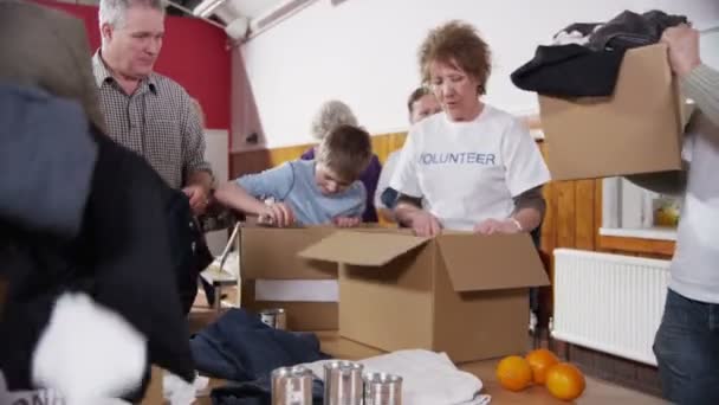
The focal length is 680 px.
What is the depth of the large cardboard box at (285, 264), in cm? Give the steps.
Endpoints: (291, 227), (292, 330)
Real size ≈ 25.2 cm
Size in the image = √((292 - 291)² + (330 - 227)²) = 103 px
Depth = focal length · real size / size in the image = 680 · 25.2 / 103 = 166.4 cm
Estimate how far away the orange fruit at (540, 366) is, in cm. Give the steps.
Endpoints: (554, 354), (534, 382)
Real size ≈ 6.1 cm
Size in the image = √((554 - 534)² + (382 - 354)²) = 34 px
Depth = focal length · real size / size in the image = 680 · 6.1 / 34 = 122.0 cm
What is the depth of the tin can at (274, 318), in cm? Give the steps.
Endpoints: (260, 318), (286, 318)
Real size ≈ 5.8 cm
Size in the image = 286 - 260 = 26 px
Depth = focal length · real size / size in the image = 680 · 5.8 / 26 = 151.7 cm
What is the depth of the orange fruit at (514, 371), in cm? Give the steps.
Endpoints: (495, 373), (532, 373)
Real size ≈ 6.4 cm
Size in the image = 532 - 495 = 37 px
Depth = focal length · real size / size in the image = 680 · 6.4 / 37 = 117.6 cm
